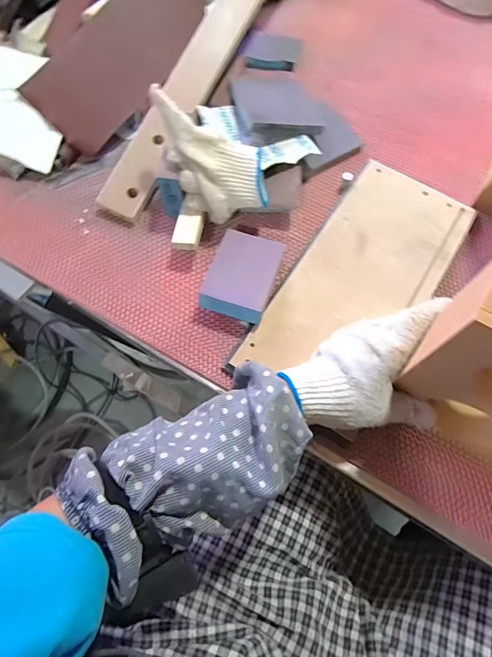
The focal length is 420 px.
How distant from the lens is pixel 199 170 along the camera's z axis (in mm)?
439

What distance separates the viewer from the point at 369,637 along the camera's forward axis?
42.9cm

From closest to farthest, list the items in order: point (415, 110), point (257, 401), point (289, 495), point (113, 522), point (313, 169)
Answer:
point (113, 522), point (257, 401), point (289, 495), point (313, 169), point (415, 110)

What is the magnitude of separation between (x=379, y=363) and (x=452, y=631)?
11.26 inches

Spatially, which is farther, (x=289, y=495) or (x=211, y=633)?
(x=289, y=495)

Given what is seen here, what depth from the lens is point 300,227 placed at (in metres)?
0.506

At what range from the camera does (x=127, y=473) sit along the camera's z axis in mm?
311

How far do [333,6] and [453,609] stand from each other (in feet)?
2.641

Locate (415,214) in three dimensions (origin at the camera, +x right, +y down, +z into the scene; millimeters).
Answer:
(200, -135, 498)

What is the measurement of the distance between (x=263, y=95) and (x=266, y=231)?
18.9 centimetres

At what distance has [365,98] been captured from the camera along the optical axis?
0.586m

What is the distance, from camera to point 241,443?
331 millimetres

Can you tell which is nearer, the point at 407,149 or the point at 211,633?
the point at 211,633

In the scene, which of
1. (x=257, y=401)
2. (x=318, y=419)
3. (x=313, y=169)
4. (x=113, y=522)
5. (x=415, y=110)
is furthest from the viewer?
(x=415, y=110)

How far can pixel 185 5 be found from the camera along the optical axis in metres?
0.550

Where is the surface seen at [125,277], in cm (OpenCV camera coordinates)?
(-13.9, -5.8, 48.1)

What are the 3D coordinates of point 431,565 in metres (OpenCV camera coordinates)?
(0.213, 0.273, 0.486)

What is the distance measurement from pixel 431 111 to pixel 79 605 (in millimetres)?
680

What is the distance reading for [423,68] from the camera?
61.1 centimetres

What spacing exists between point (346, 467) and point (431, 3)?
69.9 cm

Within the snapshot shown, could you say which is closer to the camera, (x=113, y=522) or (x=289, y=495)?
(x=113, y=522)

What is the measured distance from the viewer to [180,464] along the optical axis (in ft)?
1.001

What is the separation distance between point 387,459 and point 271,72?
1.712 ft
